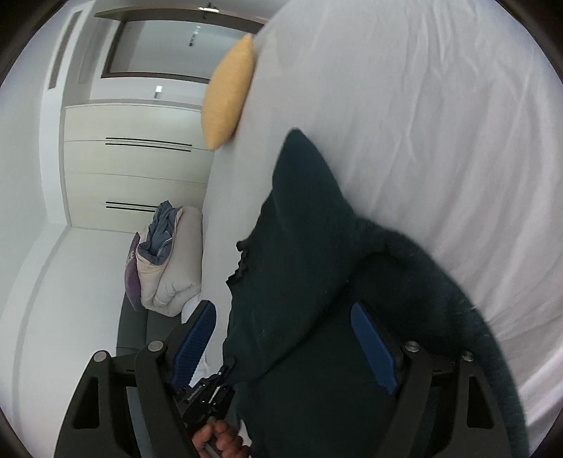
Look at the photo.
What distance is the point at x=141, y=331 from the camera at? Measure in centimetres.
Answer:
125.7 centimetres.
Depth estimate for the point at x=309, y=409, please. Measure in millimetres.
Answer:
161 millimetres.
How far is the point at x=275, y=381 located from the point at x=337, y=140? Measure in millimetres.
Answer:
275 millimetres.
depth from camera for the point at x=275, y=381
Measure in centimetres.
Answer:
22.6 centimetres.
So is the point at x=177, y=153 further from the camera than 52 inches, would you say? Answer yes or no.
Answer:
Yes.
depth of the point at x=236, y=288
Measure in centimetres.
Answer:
38.7 centimetres.
